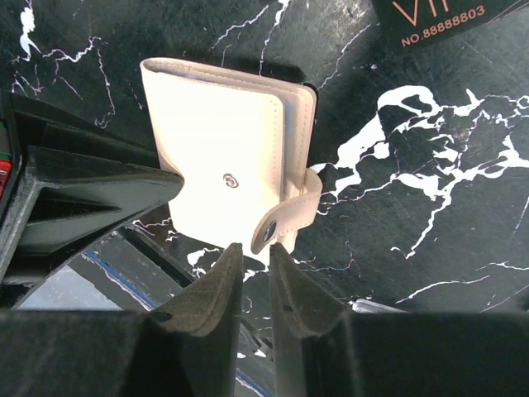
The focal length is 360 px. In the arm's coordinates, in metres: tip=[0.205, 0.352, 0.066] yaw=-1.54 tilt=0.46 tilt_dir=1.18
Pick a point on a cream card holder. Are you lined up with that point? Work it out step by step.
Cream card holder: at (233, 117)
Going straight down, the gripper lands at: (284, 200)
Gap right in the picture ≈ -0.024 m
Gap up in the picture ≈ 0.040 m
Picture right, in the arm's axes = (cos(yaw), sin(yaw)) = (cos(-1.54), sin(-1.54)) = (0.031, -1.000)
Picture up, in the arm's axes = (-sin(yaw), cos(yaw)) = (1.000, 0.031)
Move = gap right * picture right + gap up * picture up = -0.024 * (0.031, -1.000) + 0.040 * (1.000, 0.031) = (0.039, 0.025) m
New position = tip + move = (0.205, 0.352) + (0.039, 0.025) = (0.244, 0.377) m
Distance to move = sqrt(0.039^2 + 0.025^2) = 0.046 m
Lined up (within 0.02 m)? 0.046 >= 0.02, so no
